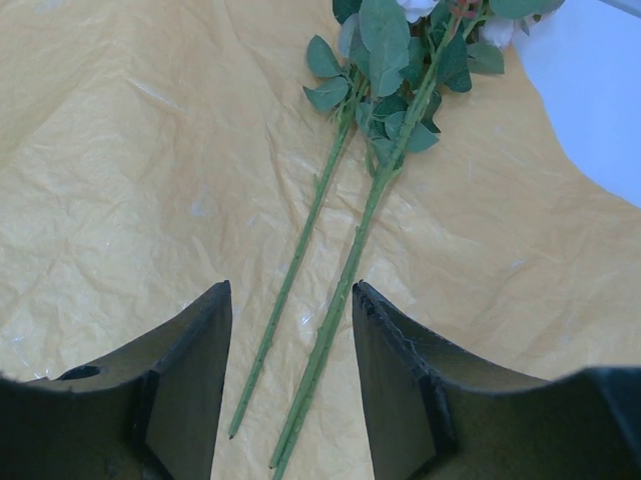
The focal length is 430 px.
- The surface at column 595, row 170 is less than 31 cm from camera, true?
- No
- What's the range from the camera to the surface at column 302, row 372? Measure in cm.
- 29.0 cm
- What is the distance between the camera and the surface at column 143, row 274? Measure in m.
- 0.284 m
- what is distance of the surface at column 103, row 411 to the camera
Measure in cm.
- 4.9 cm
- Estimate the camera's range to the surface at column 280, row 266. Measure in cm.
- 30.6 cm
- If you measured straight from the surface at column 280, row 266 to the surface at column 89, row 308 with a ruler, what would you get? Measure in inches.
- 5.1 in
